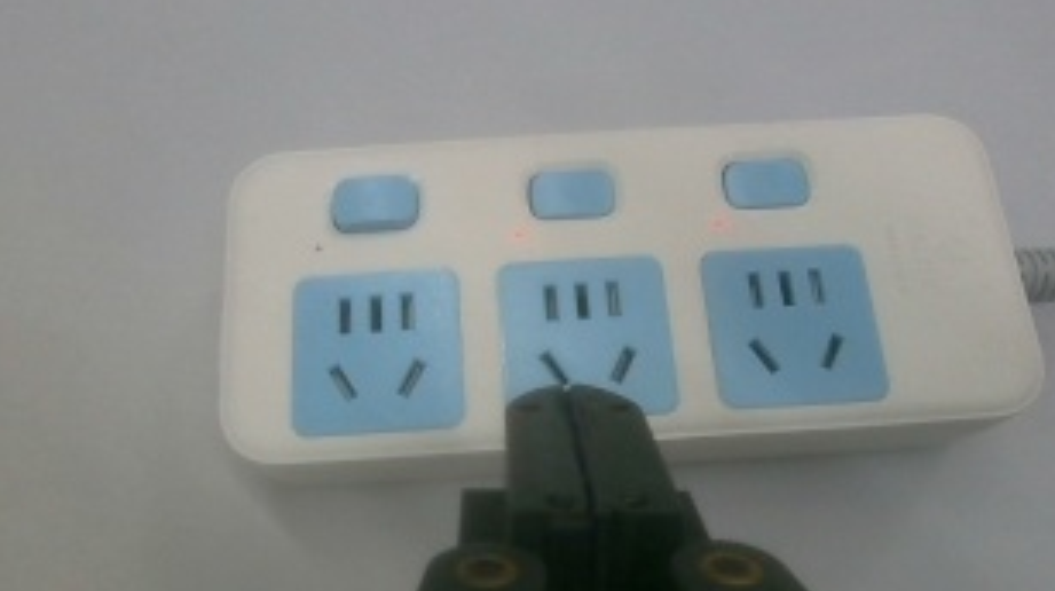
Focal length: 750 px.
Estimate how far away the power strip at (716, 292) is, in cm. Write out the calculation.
Real size ≈ 16.5 cm
Edges: (226, 320), (1019, 275)
Apparent size = √((1019 - 226)² + (320 - 275)²) = 794 px
Distance = focal length · real size / apparent size = 750 · 16.5 / 794 = 15.6 cm
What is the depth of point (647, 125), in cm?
19.9
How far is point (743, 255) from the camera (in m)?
0.156
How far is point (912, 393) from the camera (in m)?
0.148
